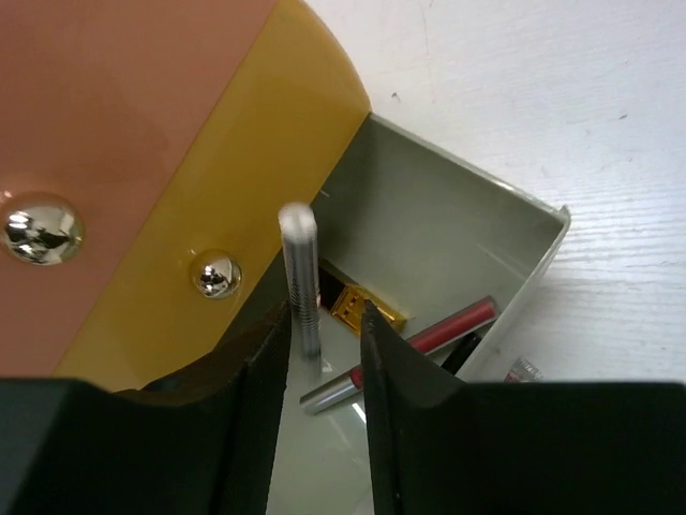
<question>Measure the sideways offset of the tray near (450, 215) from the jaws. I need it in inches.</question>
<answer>right by 2.5</answer>
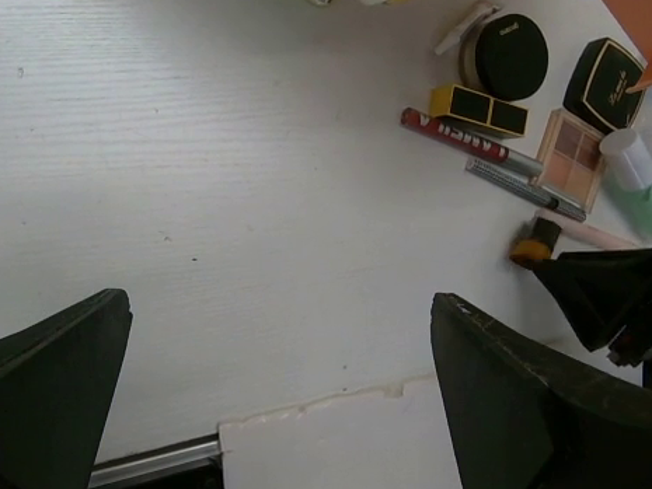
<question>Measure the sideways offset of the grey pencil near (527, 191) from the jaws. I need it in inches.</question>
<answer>right by 7.5</answer>
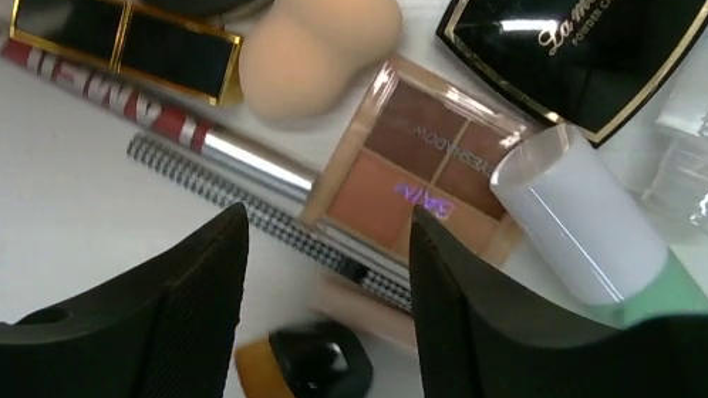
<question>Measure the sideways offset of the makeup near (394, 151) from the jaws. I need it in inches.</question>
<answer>right by 0.8</answer>
